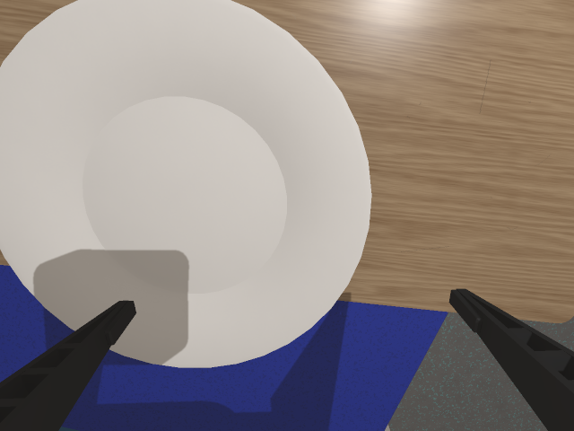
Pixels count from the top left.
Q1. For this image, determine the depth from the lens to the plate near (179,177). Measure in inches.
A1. Approximately 6.2 in

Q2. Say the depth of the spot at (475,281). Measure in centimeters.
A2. Approximately 17.9 cm

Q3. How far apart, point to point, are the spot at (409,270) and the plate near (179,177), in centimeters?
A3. Approximately 13.4 cm

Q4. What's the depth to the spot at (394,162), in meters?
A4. Approximately 0.159 m

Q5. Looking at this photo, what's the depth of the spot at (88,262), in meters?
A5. Approximately 0.167 m

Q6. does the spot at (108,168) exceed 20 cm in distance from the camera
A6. No

